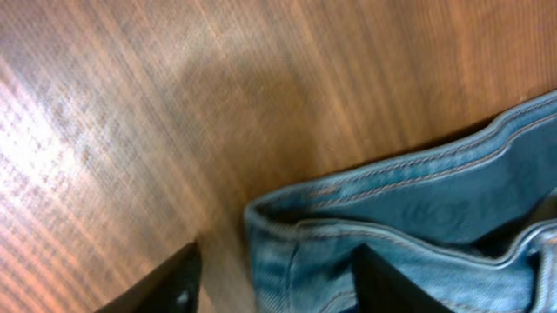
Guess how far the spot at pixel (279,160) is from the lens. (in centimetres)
10.0 centimetres
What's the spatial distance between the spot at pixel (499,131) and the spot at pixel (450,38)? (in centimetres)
4.3 centimetres
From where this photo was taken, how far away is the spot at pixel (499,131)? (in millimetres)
112 millimetres
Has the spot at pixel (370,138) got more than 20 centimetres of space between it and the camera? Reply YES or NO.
NO
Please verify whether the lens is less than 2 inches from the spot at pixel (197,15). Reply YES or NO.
NO
